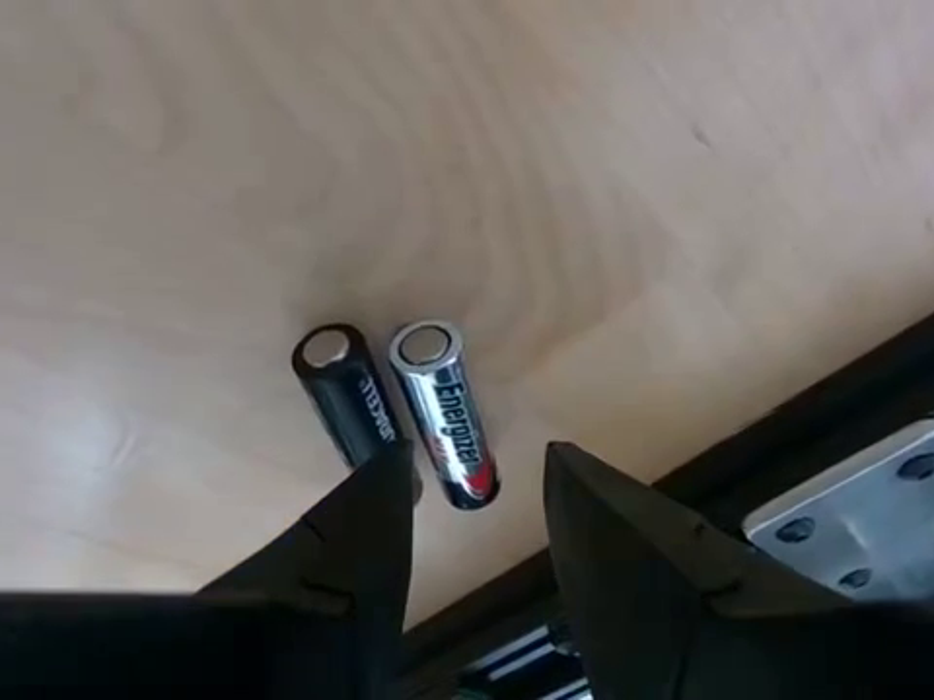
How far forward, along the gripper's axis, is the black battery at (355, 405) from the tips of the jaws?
~0.2 inches
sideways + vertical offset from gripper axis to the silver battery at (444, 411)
Left: 0.3 inches / up: 0.1 inches
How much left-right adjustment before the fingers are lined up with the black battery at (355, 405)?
Left: 0.9 inches
